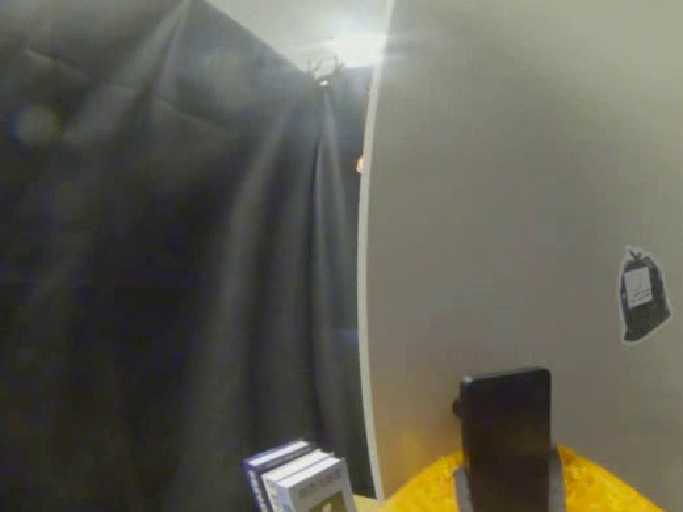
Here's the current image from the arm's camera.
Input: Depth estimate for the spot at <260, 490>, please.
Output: Close to 616 mm.
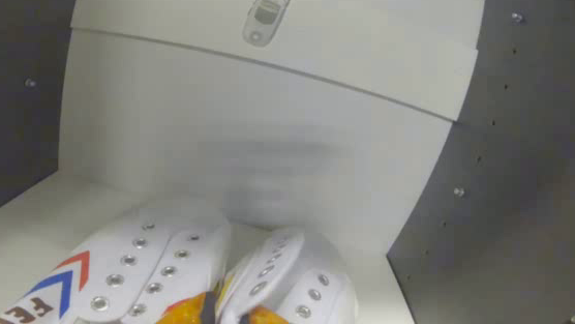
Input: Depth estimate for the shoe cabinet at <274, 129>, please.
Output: Close to 258 mm.
